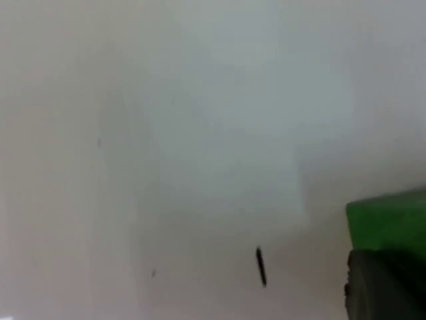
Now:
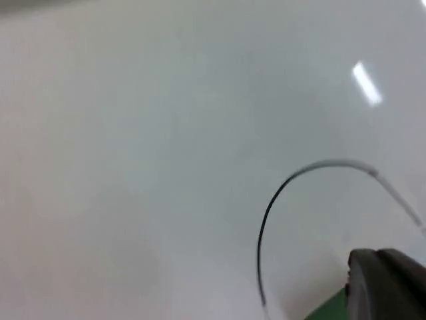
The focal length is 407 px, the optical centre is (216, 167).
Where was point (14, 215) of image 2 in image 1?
out of view
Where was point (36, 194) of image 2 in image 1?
out of view
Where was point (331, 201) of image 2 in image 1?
out of view
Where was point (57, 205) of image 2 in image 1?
out of view
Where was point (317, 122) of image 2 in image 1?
out of view
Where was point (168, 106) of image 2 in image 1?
out of view
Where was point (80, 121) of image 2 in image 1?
out of view
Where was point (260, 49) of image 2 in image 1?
out of view
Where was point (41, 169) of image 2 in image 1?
out of view
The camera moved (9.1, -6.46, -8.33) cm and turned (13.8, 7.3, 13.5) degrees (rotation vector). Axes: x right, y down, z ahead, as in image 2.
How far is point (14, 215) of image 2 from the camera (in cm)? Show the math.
Match in image 1: out of view, so can't triangulate
Depth ~ 25.4 cm
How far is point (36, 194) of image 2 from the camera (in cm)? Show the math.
Match in image 1: out of view, so can't triangulate
Depth ~ 26.1 cm
